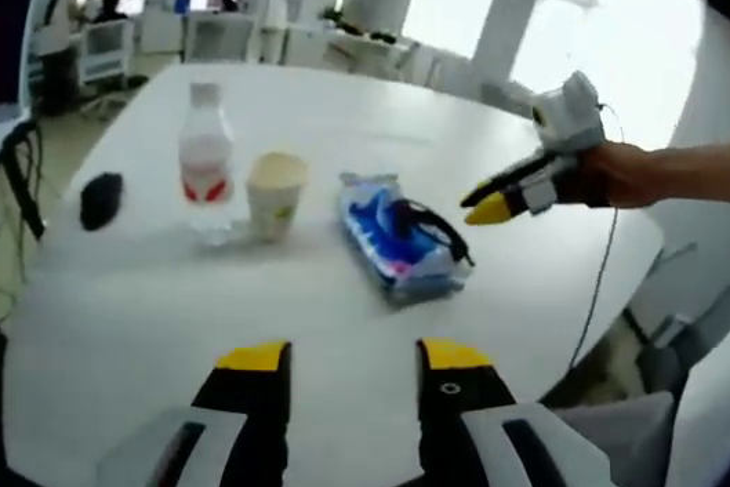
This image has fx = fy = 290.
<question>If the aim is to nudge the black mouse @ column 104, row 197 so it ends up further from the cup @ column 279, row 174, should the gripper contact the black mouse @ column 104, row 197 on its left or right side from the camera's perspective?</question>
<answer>Right.</answer>
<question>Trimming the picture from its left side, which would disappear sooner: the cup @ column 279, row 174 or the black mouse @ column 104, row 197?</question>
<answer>The black mouse.</answer>
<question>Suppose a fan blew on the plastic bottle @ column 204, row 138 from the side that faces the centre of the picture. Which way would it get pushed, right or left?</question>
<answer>Left.</answer>
